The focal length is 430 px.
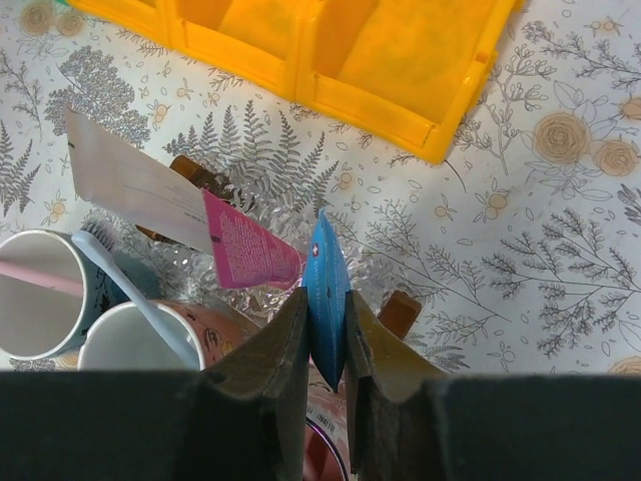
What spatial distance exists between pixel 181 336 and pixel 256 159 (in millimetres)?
161

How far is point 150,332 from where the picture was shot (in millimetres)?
292

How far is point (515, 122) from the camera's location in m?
0.328

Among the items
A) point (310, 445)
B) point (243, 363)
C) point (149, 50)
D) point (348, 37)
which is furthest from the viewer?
point (149, 50)

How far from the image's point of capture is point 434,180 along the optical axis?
1.101 ft

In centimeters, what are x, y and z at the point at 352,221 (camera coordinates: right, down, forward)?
(2.5, -1.5, 34.6)

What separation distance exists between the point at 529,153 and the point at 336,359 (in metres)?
0.273

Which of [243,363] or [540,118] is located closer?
[243,363]

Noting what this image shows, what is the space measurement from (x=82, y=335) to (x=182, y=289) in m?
0.105

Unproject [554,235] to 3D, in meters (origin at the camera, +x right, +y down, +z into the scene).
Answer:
(0.171, -0.003, 0.312)

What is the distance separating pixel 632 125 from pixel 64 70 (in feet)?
1.630

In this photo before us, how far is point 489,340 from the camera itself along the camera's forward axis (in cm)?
31.3

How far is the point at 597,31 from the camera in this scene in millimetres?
323

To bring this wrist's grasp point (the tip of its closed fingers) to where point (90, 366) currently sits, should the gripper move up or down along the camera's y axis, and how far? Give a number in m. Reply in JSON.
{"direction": "down", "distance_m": 0.056}

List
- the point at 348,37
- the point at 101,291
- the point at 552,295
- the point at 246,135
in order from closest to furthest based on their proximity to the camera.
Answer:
1. the point at 101,291
2. the point at 552,295
3. the point at 348,37
4. the point at 246,135

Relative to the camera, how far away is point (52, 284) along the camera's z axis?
30.3cm

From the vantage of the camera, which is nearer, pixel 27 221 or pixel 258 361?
pixel 258 361

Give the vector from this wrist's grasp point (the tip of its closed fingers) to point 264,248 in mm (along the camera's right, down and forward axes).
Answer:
(-30, -16, 66)

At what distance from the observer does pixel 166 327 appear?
0.870 feet

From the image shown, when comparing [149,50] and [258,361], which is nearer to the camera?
[258,361]

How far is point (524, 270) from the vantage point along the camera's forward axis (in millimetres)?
314

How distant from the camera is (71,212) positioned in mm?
403

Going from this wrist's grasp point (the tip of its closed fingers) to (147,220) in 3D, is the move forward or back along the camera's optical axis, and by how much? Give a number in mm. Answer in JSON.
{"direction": "forward", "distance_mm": 73}

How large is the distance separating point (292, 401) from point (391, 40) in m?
0.341

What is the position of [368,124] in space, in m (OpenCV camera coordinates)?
(0.035, -0.085, 0.318)

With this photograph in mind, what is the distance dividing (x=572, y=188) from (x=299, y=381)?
11.74 inches

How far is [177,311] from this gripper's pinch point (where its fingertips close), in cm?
13.7
